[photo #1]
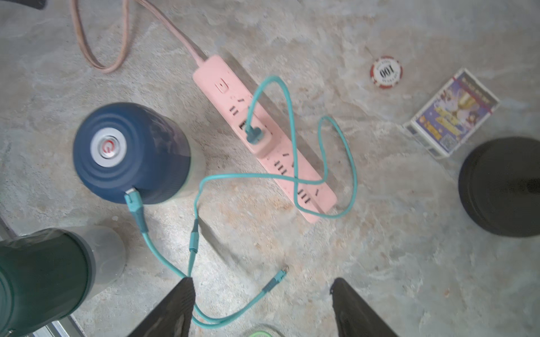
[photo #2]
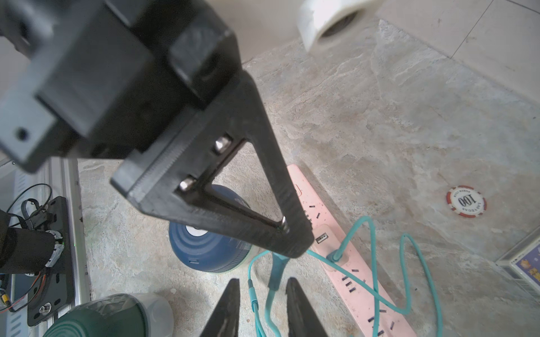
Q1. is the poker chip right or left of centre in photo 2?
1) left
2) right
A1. 2

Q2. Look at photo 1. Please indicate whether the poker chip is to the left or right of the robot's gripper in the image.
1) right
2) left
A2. 1

